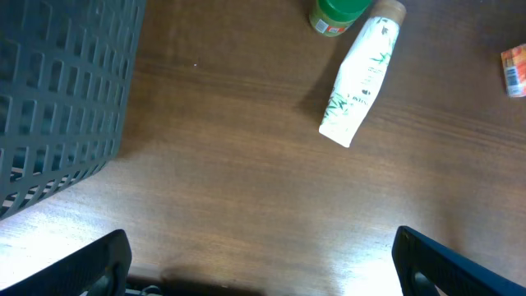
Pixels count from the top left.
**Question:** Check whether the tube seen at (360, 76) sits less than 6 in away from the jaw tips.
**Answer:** No

